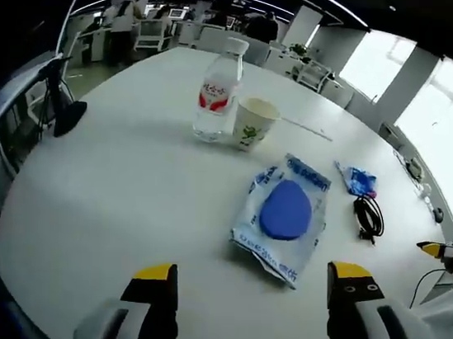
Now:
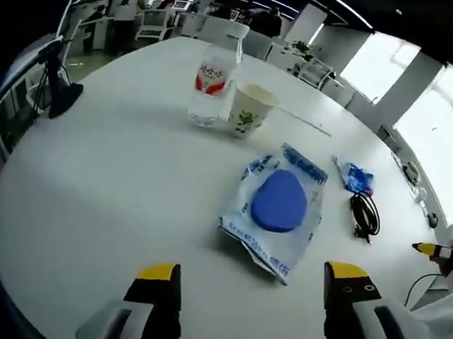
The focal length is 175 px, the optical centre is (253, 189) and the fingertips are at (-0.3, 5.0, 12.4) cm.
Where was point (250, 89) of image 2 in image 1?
[251, 104]
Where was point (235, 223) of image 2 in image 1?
[245, 235]
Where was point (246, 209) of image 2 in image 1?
[254, 221]
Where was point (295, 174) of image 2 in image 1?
[299, 183]
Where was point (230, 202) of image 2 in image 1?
[239, 215]
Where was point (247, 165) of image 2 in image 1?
[253, 178]
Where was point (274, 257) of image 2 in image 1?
[282, 264]
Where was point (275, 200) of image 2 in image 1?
[281, 211]
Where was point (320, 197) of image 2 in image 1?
[324, 204]
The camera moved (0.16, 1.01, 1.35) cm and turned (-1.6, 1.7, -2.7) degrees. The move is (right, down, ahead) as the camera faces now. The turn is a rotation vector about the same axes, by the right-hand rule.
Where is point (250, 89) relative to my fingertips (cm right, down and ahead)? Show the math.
Match in image 1: (251, 104)
Lens distortion: too large to triangulate
Depth ≈ 25.7 cm
Right of the camera ≈ -0.4 cm
Down from the camera ≈ -16.5 cm
From the fingertips = (right, down, depth) - fingertips = (-0.4, -16.5, 25.7) - (-0.3, 5.0, 12.4) = (-0.1, -21.5, 13.3) cm
Between the fingers? no
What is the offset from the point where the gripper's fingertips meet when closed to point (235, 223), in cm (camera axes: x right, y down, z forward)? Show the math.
Match in image 1: (245, 235)
Lens distortion: small
Corrected for the turn = (245, 235) rotated by (1.6, -1.7, 2.7) degrees = (238, 229)
Disparity in y = 229 - 223 = 6 px, too small to triangulate
Depth ≈ 18.3 cm
Right of the camera = (x - centre x) · depth / focal length = (235 - 253) · 18.3 / 175 = -1.9 cm
Down from the camera = (y - centre y) · depth / focal length = (223 - 189) · 18.3 / 175 = 3.6 cm
From the fingertips = (right, down, depth) - fingertips = (-1.9, 3.6, 18.3) - (-0.3, 5.0, 12.4) = (-1.6, -1.4, 5.9) cm
Between the fingers? no
